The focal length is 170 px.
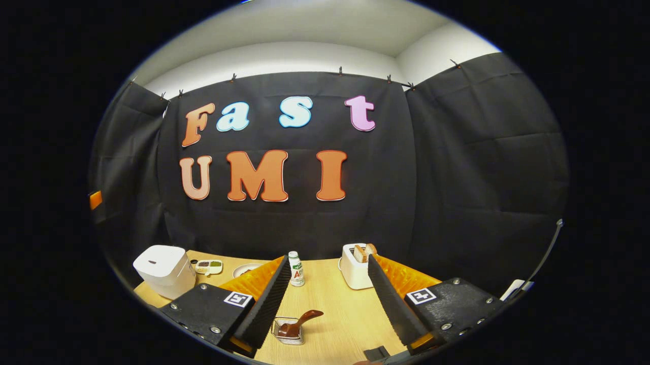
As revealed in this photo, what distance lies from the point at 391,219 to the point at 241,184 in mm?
965

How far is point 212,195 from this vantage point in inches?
32.77

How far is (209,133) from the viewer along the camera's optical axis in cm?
80.3

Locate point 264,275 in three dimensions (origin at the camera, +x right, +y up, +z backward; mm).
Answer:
(-50, -79, -101)

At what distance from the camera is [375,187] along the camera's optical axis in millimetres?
963

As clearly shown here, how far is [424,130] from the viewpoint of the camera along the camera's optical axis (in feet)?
2.885

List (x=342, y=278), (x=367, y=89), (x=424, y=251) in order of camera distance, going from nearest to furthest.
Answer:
(x=342, y=278) < (x=424, y=251) < (x=367, y=89)

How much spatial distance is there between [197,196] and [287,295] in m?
0.877

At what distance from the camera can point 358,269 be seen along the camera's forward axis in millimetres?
506

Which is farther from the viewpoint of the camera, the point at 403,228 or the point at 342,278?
the point at 403,228

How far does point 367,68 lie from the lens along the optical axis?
38.43 inches

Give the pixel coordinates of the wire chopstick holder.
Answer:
[287,332]

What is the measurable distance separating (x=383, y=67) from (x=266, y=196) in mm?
1496

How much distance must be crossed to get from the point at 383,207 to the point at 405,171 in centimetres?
30.6

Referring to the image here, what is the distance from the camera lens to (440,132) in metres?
0.764

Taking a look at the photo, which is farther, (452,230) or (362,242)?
(362,242)

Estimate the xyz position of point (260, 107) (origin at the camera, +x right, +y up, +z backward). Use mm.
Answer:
(-421, 547, -840)

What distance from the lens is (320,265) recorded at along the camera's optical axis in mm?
734
